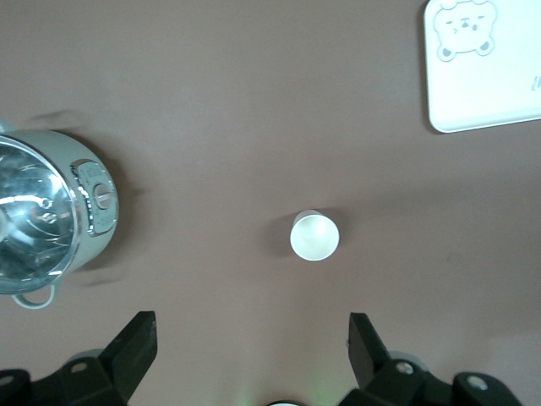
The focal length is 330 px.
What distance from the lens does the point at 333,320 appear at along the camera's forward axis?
0.647 m

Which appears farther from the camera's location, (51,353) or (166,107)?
(51,353)

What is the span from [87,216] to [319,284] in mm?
418

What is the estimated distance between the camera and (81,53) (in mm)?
548

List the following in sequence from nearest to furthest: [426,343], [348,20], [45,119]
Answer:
[348,20]
[45,119]
[426,343]

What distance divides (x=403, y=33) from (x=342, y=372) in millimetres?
646

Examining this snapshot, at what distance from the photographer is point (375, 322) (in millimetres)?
647

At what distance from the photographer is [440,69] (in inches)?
21.50

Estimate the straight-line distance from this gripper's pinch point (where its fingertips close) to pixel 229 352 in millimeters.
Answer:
557

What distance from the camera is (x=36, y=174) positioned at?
0.507 meters

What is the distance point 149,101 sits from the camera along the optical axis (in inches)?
22.19

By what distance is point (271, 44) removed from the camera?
54.3 centimetres

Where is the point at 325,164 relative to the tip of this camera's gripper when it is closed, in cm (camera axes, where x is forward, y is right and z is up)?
(41.9, 10.2, 13.7)

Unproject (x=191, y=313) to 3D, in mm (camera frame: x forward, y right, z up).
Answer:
(647, -162, -211)

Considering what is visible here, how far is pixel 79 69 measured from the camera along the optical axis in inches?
21.80

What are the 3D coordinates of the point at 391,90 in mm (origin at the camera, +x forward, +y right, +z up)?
(556, 202, 197)

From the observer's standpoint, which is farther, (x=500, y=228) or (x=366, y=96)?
(x=500, y=228)

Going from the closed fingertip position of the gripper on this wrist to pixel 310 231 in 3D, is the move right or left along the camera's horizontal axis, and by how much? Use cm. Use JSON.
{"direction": "right", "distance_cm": 7.0}

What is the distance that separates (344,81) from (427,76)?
14.0 centimetres

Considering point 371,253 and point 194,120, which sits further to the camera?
point 371,253

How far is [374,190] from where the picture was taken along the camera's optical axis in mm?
592

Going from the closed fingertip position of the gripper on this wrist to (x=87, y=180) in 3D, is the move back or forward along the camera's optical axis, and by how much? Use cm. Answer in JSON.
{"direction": "forward", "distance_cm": 33.0}

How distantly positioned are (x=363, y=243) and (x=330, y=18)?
393mm

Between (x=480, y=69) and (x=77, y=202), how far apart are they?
2.212ft

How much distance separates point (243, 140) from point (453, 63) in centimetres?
37.8

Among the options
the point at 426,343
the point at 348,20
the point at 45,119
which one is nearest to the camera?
the point at 348,20

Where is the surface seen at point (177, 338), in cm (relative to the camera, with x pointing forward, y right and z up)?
(65.9, -19.3, -26.7)
